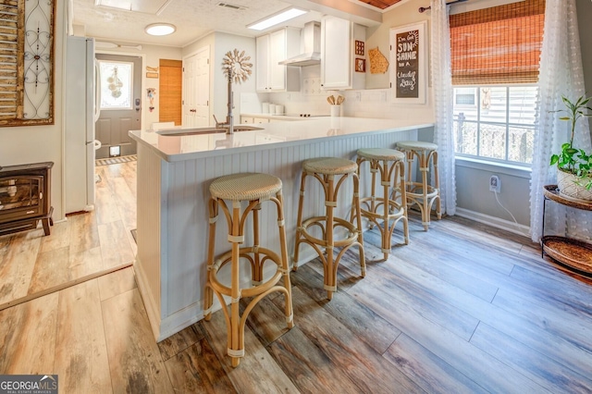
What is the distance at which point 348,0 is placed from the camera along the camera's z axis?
336cm

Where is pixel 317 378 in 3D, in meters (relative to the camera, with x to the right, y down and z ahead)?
(0.09, 0.75, 1.32)

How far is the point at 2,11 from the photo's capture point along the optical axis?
93.4 inches

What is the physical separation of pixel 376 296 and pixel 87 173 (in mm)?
3019

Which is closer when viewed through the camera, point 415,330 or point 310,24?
point 415,330

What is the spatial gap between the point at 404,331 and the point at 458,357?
0.25m

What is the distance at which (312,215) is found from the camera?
7.39ft

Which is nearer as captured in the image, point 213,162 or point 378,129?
point 213,162

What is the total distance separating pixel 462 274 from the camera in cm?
217

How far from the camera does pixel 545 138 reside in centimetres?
246

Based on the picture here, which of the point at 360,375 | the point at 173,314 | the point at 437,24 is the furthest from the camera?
the point at 437,24

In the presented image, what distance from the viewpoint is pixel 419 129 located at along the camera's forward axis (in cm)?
344

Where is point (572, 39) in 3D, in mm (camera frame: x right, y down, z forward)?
(2012, -1149, 2326)

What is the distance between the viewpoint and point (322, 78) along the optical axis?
13.7 feet

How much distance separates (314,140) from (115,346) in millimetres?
1466

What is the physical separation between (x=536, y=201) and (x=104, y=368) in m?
3.10

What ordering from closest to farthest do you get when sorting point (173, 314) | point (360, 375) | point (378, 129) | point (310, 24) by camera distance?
1. point (360, 375)
2. point (173, 314)
3. point (378, 129)
4. point (310, 24)

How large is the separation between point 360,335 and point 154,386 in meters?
0.94

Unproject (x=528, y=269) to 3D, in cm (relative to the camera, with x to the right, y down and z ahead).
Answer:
(163, 51, 224)

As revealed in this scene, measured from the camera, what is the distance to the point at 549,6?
2344 millimetres

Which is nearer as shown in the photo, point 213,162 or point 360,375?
point 360,375

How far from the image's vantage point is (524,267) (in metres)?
2.27

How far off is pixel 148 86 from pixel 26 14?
4.05 m
